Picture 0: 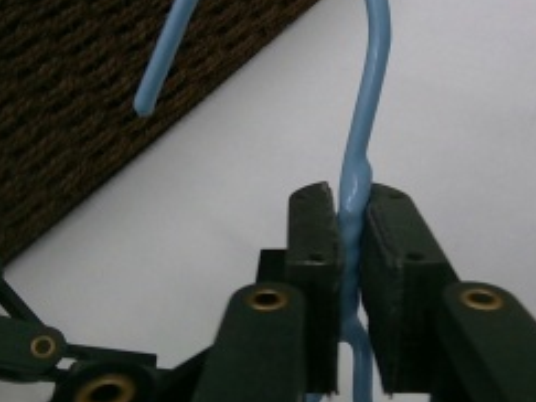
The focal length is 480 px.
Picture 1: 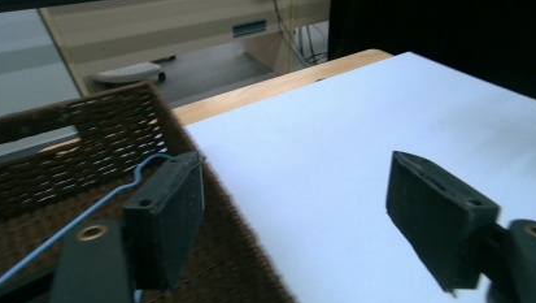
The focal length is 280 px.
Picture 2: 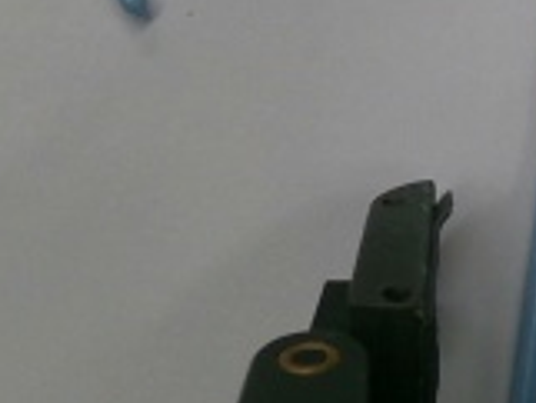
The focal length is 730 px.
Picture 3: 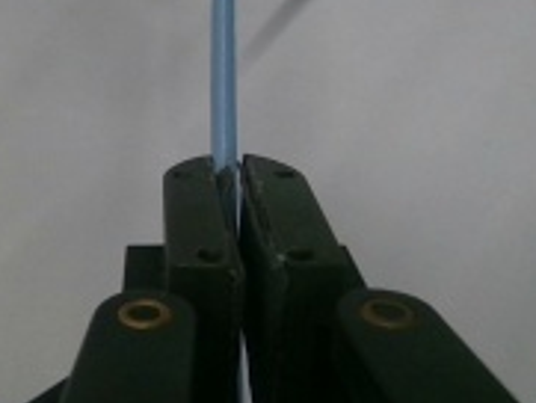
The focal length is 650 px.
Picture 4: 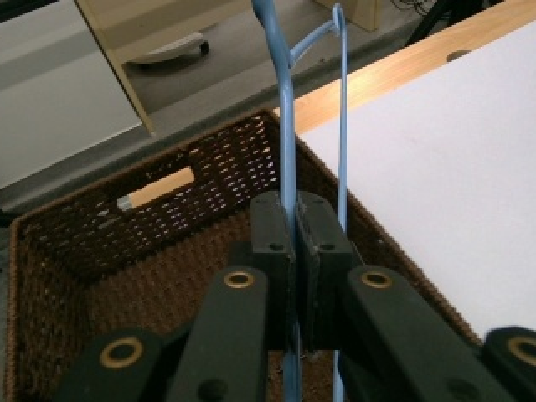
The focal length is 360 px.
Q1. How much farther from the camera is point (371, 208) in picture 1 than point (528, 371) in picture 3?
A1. 202 millimetres

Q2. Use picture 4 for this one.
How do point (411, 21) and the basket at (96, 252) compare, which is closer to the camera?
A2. the basket at (96, 252)

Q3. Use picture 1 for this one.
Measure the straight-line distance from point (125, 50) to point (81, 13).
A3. 207 millimetres

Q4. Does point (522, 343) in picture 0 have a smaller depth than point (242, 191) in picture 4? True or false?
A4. true

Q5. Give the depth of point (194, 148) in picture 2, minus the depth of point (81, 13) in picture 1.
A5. -1002 millimetres

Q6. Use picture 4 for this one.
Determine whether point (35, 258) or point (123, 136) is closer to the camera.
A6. point (35, 258)

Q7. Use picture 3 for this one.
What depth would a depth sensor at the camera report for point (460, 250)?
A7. 140 millimetres

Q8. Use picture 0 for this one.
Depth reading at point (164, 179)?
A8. 277 millimetres

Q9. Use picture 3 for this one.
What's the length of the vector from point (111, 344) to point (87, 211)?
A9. 84 millimetres

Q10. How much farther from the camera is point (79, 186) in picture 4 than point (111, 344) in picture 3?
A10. 1295 millimetres

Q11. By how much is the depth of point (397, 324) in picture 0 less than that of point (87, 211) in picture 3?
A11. 69 millimetres

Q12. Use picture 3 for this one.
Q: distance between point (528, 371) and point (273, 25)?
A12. 91 millimetres

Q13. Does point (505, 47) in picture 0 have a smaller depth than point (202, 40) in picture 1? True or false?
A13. true

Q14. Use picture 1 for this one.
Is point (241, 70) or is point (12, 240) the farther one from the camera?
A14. point (241, 70)

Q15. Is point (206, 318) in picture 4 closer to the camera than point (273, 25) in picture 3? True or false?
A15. true

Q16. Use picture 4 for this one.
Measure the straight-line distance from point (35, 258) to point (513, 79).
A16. 603 millimetres

